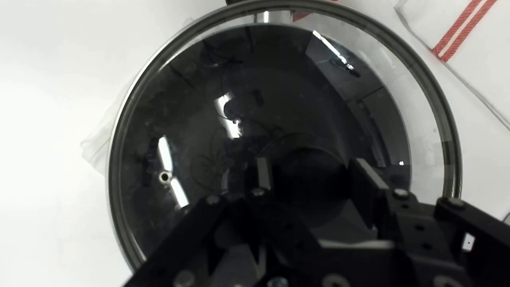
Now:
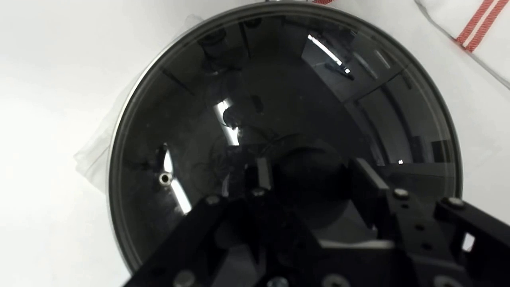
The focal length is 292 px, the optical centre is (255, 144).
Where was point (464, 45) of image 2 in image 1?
[440, 55]
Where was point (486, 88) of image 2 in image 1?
[457, 96]
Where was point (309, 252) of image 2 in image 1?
on the gripper
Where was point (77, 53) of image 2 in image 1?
[83, 50]
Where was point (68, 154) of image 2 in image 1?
[75, 142]
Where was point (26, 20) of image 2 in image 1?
[37, 18]
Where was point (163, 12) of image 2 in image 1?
[163, 15]
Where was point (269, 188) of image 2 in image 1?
on the gripper
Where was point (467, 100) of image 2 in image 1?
hidden
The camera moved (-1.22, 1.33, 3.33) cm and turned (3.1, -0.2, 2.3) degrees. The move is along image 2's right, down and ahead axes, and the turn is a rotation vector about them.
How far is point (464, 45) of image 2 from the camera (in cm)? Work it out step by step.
Match in image 1: (440, 55)
Lens distortion: small
With the camera's turn undone = (440, 55) rotated by (-3.1, 0.2, -2.3) degrees = (435, 65)
Parallax in x = 435 - 464 = -29 px
Pixels from centre = 435 - 255 = 180 px
Depth = (focal length * move right - pixels from centre * move ahead) / parallax = (292 * (-1.22) - 180 * 3.33) / (-29) = (-356.24 - 599.4) / (-29) = -955.64 / (-29) = 33.0 cm
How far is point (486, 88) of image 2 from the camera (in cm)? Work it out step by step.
Match in image 1: (457, 96)
Lens distortion: small
With the camera's turn undone = (457, 96) rotated by (-3.1, 0.2, -2.3) degrees = (455, 104)
Parallax in x = 455 - 486 = -31 px
Pixels from centre = 455 - 255 = 200 px
Depth = (focal length * move right - pixels from centre * move ahead) / parallax = (292 * (-1.22) - 200 * 3.33) / (-31) = (-356.24 - 666) / (-31) = -1022.24 / (-31) = 33.0 cm
